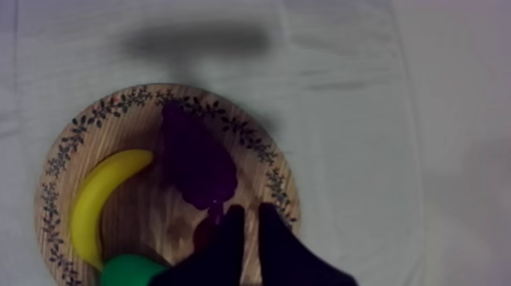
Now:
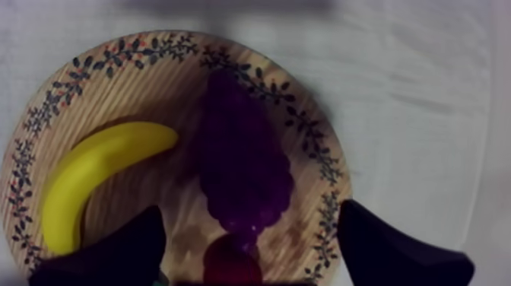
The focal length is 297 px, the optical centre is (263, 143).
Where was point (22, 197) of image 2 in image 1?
[53, 225]
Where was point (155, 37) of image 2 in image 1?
[123, 94]
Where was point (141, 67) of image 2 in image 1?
[118, 115]
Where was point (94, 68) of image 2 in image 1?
[88, 122]
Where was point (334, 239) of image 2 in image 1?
[288, 206]
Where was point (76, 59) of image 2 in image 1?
[74, 119]
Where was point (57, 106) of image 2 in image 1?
[68, 153]
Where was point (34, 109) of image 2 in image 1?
[52, 160]
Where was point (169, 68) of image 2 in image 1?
[137, 112]
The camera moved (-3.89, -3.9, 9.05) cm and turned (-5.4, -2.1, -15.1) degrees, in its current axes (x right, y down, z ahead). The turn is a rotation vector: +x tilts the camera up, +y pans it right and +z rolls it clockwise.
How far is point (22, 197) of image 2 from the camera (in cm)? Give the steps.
In image 1: (53, 225)
Lens distortion: too large to triangulate
Estimated depth: about 17.4 cm
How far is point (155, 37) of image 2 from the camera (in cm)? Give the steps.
In image 1: (123, 94)
Lens distortion: too large to triangulate
Estimated depth: about 18.6 cm
